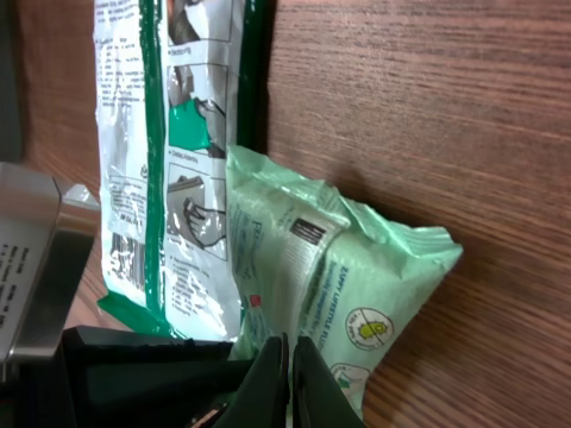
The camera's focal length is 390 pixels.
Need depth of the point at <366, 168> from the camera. 0.140 m.
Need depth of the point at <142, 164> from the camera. 0.215 m.
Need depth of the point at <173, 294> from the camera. 0.215 m.
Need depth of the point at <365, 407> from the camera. 0.159 m.
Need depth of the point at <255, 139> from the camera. 0.174 m.
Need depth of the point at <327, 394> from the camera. 0.065 m.
